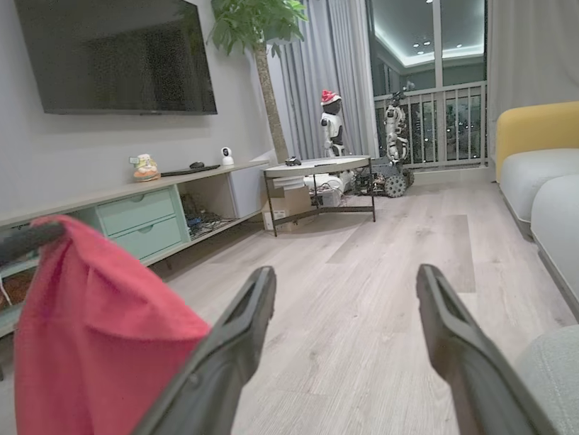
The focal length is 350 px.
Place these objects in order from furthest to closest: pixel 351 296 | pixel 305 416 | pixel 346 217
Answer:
pixel 346 217 → pixel 351 296 → pixel 305 416

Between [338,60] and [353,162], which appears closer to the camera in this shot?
[353,162]

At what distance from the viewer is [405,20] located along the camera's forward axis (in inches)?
140.62

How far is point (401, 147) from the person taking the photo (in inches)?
126.11

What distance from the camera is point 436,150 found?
3.673 metres

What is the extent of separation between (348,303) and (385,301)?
14.2cm

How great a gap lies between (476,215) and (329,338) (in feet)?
5.129

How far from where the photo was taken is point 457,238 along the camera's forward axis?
1.832 meters

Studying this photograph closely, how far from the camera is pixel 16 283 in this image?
4.913 ft

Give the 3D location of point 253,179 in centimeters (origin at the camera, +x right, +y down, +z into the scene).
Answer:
(-23.7, -26.2, 252.1)

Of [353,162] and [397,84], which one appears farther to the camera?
[397,84]

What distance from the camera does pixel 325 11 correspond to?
354.3 cm

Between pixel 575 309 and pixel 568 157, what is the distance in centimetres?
128.1

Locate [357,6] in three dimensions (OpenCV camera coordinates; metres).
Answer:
(0.680, -2.098, 3.462)

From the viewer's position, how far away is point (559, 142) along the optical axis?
2284mm

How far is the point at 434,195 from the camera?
2.962m

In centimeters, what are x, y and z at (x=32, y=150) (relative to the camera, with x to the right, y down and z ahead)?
(-111.4, -29.2, 171.2)

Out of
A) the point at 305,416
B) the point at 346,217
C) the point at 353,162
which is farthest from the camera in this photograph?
the point at 346,217

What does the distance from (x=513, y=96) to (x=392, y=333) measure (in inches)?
118.22

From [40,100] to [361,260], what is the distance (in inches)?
65.11

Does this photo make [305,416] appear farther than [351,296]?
No

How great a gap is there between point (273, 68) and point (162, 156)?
1656 millimetres

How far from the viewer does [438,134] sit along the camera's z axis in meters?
3.629
